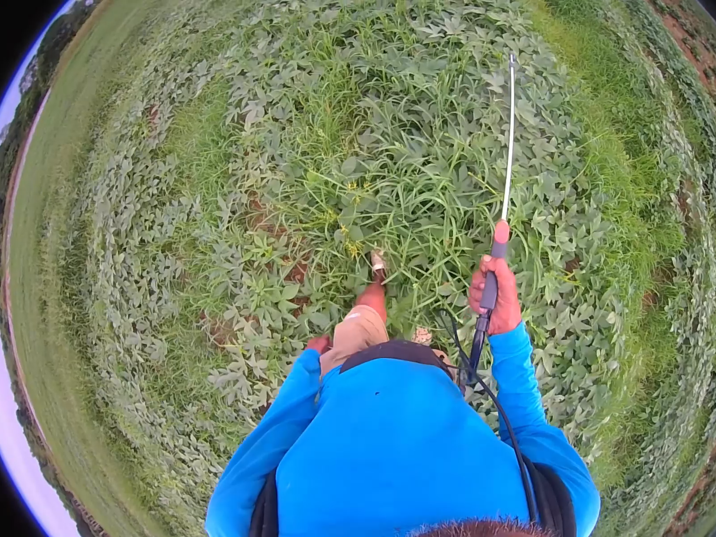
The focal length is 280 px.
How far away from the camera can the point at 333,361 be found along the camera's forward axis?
0.640 meters

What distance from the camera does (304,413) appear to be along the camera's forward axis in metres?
0.438

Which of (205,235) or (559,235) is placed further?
(205,235)

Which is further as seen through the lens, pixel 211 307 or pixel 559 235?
pixel 211 307

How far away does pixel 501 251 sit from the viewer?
362mm

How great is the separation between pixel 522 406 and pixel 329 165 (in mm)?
968

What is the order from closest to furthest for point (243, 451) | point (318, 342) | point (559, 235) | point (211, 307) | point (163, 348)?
point (243, 451) → point (318, 342) → point (559, 235) → point (211, 307) → point (163, 348)

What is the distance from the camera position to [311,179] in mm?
1129

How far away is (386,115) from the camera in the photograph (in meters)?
1.024

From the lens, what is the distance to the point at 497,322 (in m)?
0.365

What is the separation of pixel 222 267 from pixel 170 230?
23.10 inches

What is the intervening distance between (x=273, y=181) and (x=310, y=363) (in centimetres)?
84.7

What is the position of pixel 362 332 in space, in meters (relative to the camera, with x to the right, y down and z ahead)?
(0.010, 0.168, 0.708)

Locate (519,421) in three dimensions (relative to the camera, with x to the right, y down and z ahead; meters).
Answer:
(0.246, 0.237, 0.322)

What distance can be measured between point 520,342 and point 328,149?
104.0cm

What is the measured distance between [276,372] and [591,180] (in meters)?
1.694

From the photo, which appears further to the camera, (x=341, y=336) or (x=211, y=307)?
(x=211, y=307)

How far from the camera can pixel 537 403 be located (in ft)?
1.089

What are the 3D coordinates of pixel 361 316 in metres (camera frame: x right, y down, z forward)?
(0.008, 0.135, 0.771)

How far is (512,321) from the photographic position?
348 mm

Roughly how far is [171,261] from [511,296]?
5.821ft

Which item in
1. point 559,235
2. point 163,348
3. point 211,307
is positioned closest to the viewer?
point 559,235

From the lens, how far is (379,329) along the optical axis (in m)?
0.769
